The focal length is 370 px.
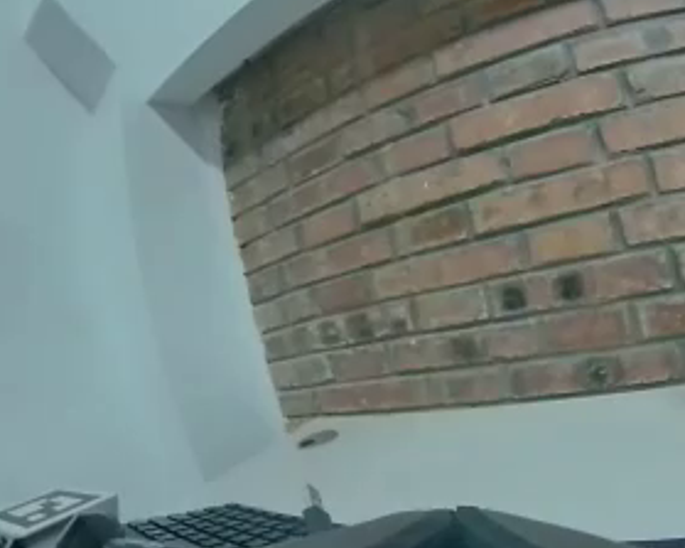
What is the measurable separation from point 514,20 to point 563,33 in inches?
3.11

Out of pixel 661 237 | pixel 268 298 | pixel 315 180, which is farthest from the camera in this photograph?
pixel 268 298

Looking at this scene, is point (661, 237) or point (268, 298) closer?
point (661, 237)

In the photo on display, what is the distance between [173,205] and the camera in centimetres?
79.4

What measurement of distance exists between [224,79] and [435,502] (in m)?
0.970

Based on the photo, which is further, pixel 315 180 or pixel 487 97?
pixel 315 180

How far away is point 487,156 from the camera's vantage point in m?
0.514

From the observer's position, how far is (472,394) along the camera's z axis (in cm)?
54.0

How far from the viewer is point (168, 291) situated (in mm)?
743

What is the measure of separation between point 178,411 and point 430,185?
0.608 metres

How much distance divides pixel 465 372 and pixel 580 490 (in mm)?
308

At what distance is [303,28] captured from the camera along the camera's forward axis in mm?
734

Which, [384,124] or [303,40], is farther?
[303,40]

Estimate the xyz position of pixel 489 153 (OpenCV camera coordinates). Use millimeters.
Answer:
(206, -183, 512)

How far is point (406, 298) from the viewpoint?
608mm

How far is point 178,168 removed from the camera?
32.25 inches

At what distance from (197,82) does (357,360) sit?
658 mm

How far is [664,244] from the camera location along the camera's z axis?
1.193ft

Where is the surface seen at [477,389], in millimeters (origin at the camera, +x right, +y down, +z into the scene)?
(207, 181, 535)

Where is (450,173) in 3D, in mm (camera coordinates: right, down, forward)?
(158, -158, 552)

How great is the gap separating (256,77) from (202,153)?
202mm

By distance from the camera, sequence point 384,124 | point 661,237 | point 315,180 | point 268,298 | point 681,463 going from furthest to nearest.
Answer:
point 268,298 > point 315,180 > point 384,124 > point 661,237 > point 681,463

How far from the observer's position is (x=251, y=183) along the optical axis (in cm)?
83.0
